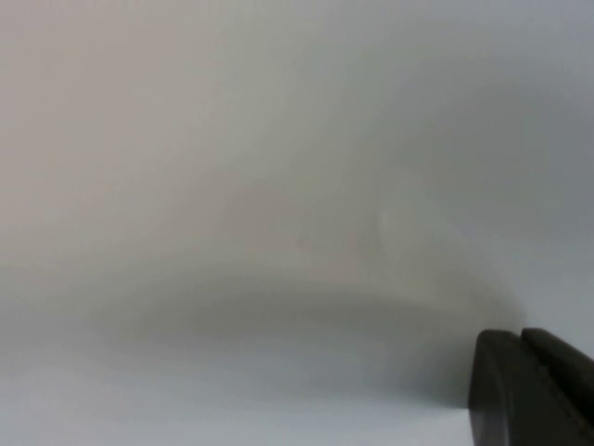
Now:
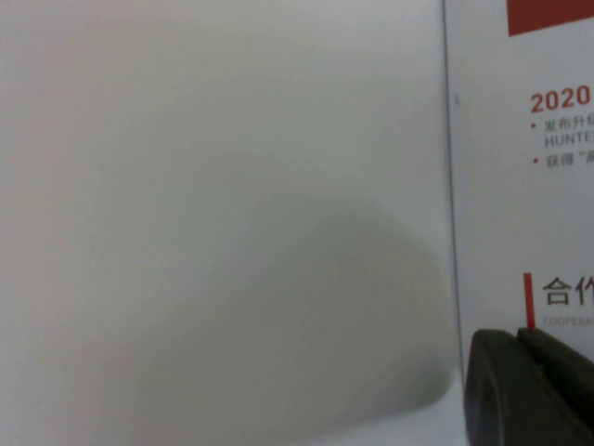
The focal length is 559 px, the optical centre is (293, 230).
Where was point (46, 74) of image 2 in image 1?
out of view
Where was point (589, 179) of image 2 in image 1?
out of view
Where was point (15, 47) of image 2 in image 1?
out of view
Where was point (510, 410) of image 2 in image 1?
on the gripper
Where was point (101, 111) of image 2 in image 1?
out of view
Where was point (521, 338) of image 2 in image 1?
on the gripper
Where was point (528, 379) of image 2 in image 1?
on the gripper
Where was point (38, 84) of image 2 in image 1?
out of view
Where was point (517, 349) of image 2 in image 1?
on the gripper
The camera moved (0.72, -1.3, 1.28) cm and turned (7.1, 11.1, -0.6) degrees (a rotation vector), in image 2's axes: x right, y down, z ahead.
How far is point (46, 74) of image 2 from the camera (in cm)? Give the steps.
Same point in image 1: out of view, so can't triangulate
Depth by eye ≈ 10.6 cm
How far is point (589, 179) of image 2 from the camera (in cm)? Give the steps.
Same point in image 1: out of view, so can't triangulate
Depth by eye ≈ 11.5 cm
